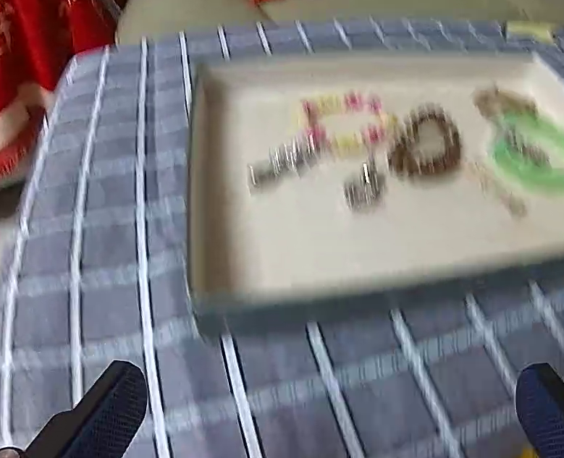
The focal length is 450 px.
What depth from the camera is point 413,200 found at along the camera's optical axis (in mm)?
248

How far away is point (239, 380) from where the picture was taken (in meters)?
0.186

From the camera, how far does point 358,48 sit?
395 mm

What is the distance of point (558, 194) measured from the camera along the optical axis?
0.249 metres

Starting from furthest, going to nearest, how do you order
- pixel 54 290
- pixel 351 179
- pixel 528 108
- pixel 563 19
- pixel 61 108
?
pixel 563 19 > pixel 61 108 > pixel 528 108 > pixel 351 179 > pixel 54 290

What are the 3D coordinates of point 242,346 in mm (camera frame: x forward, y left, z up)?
(197, 18, -53)

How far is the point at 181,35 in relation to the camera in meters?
0.423

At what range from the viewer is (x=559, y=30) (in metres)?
0.461

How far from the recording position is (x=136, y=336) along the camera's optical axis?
20.3cm

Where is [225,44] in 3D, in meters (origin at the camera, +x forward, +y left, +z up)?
(0.404, 0.058, 0.178)

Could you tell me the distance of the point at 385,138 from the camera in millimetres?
284

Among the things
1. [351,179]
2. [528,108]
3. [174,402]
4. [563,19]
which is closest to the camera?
[174,402]

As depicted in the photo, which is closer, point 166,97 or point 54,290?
point 54,290

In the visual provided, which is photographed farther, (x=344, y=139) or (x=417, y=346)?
(x=344, y=139)

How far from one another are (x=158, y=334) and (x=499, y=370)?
16.1cm

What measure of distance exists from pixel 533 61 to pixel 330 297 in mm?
304

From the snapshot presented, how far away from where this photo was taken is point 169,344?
199 mm

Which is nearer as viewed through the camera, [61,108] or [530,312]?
[530,312]

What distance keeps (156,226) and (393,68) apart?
8.52 inches

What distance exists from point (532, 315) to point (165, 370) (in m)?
0.180

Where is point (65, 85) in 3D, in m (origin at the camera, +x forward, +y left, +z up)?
(0.369, 0.206, 0.133)

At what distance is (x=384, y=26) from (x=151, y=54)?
24.1cm

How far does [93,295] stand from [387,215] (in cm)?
16.4
